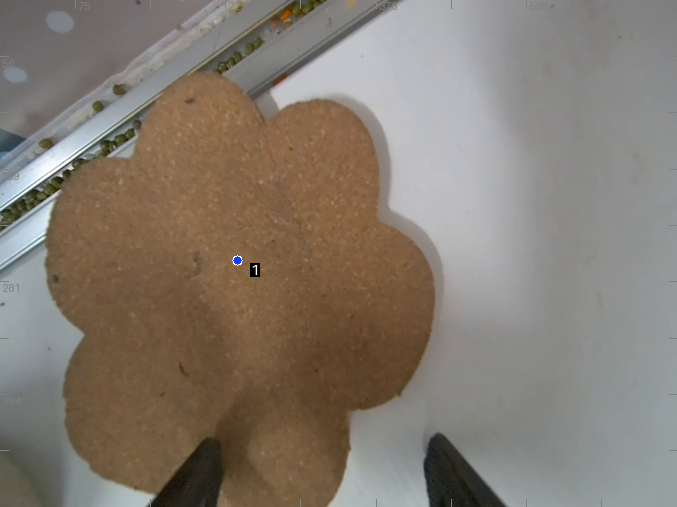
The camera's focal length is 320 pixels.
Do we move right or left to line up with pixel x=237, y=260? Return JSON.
{"value": "left"}
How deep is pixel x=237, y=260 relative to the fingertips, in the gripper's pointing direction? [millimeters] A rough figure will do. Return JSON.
{"value_mm": 24}
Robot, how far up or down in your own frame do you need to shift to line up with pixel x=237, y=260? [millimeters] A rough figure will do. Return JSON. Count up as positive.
{"up_mm": 47}
